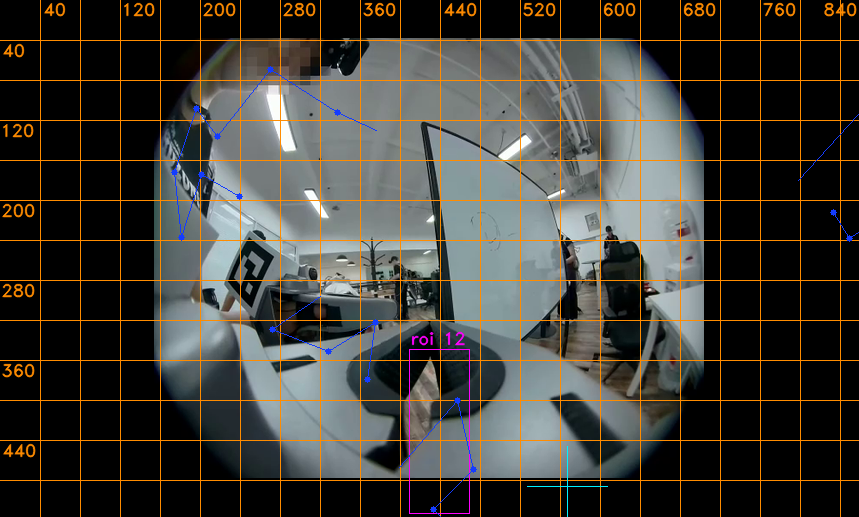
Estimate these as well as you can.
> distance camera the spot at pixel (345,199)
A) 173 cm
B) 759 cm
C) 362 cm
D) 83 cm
C
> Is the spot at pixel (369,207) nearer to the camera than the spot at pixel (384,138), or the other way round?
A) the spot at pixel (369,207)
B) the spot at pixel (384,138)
B
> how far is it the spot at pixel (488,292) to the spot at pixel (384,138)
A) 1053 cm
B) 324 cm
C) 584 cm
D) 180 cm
B
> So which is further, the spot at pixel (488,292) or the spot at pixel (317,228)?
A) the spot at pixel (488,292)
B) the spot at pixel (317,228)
B
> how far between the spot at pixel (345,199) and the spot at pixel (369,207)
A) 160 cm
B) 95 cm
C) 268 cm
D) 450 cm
B
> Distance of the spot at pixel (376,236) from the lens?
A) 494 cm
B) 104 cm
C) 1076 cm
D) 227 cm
A
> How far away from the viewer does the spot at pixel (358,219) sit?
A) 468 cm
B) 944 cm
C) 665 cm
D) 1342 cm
A
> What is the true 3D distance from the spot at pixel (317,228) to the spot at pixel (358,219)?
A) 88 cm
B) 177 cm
B
